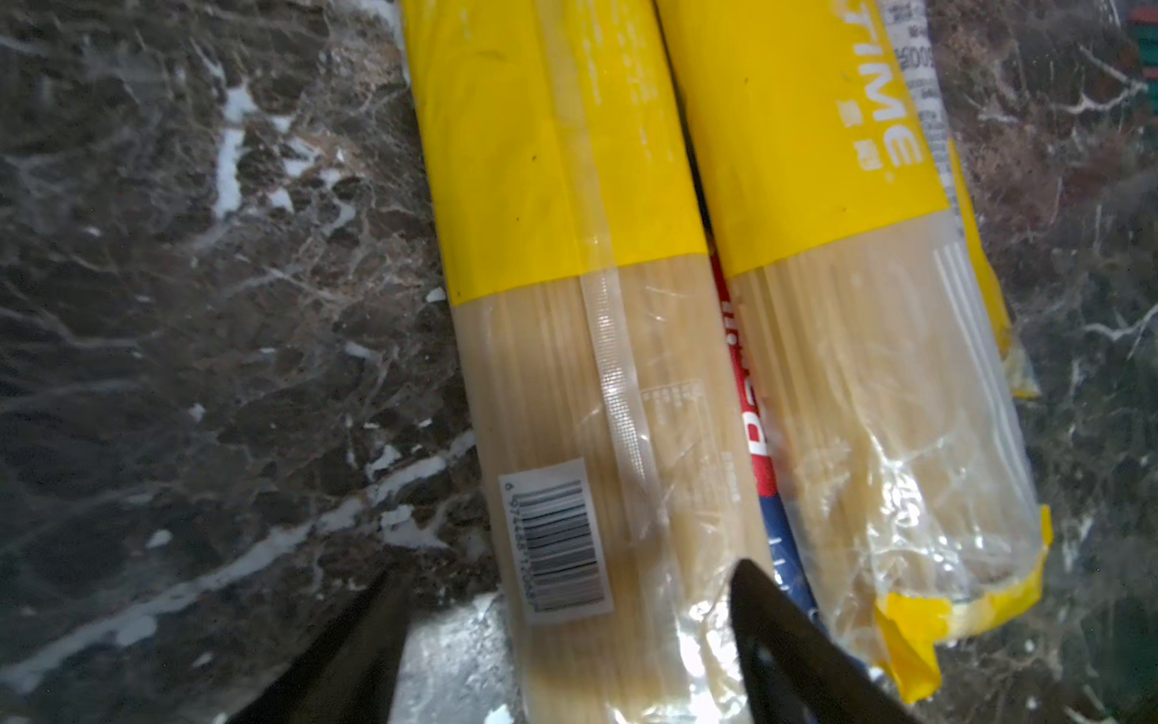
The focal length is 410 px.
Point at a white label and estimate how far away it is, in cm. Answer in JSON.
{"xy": [552, 526], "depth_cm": 10.8}
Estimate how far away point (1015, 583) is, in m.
0.115
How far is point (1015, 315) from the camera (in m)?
0.253
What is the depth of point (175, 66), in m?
0.119
